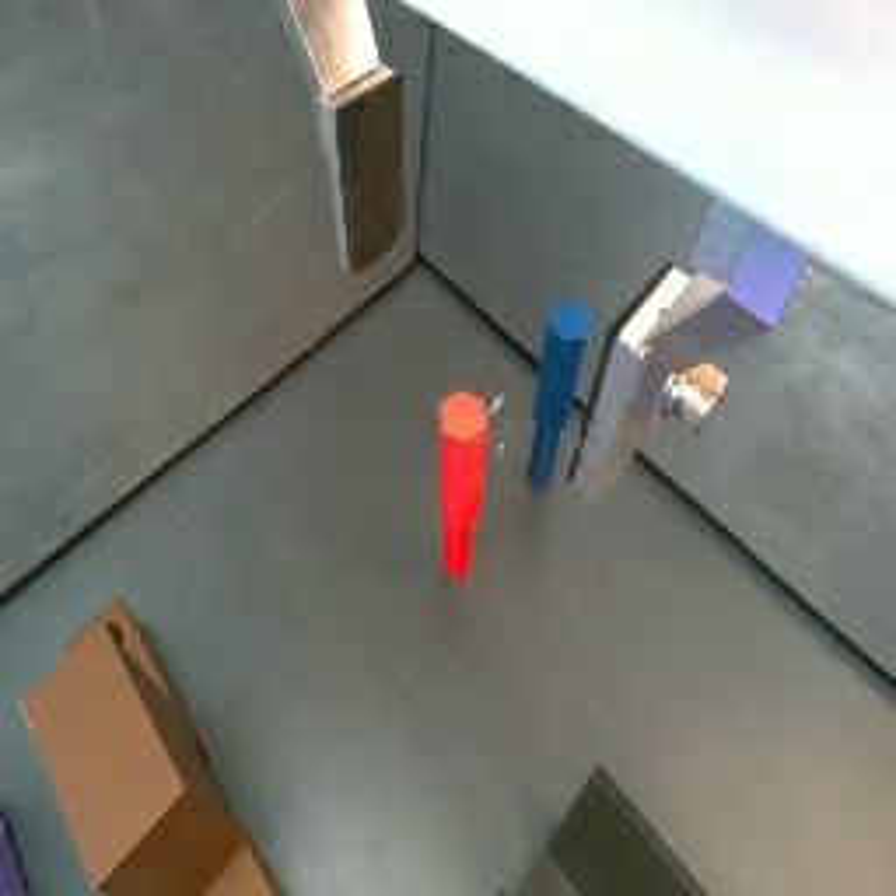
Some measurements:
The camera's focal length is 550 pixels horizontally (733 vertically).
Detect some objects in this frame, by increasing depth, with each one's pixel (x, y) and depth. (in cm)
1. purple block: [764, 278]; 8.8 cm
2. brown block: [141, 803]; 16.9 cm

